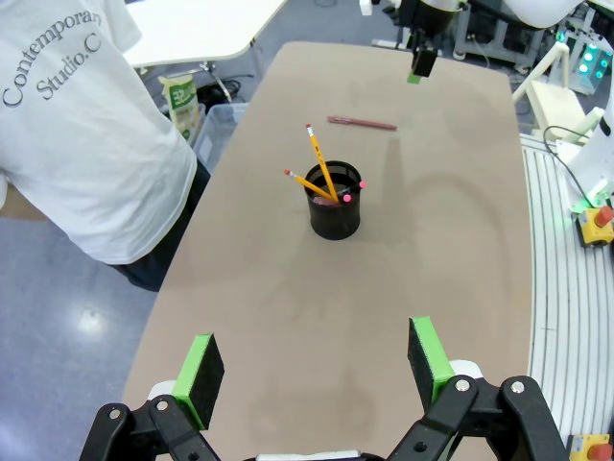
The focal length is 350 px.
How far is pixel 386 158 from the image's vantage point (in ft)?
2.07

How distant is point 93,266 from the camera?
1.68m

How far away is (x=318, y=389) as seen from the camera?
17.94 inches

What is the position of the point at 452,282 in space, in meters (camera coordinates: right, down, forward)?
(0.222, 0.072, 0.508)

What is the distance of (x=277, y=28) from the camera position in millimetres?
2650

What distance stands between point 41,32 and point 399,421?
75.7 centimetres

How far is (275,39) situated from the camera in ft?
8.38

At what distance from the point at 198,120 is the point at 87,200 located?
150.3 cm

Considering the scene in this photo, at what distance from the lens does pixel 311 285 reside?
53.0cm

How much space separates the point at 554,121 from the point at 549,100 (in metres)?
0.12

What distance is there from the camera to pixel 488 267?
0.51 metres

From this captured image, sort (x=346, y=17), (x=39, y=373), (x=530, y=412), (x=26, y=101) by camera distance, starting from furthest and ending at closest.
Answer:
(x=346, y=17)
(x=39, y=373)
(x=26, y=101)
(x=530, y=412)

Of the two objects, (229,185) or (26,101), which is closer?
(26,101)

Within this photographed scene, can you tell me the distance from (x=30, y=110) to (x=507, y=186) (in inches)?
32.22

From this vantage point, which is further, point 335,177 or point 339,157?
point 339,157

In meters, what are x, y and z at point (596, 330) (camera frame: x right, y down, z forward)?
(0.625, 0.205, 0.553)

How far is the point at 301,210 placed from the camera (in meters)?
0.59

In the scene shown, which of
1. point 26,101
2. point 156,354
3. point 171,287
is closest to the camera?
point 26,101

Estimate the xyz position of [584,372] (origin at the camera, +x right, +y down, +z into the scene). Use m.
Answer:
(0.572, 0.281, 0.519)

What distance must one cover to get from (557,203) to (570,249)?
0.410ft

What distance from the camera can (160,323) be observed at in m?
0.52

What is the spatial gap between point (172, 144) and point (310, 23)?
257.2 centimetres

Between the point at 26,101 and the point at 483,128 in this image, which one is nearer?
the point at 26,101
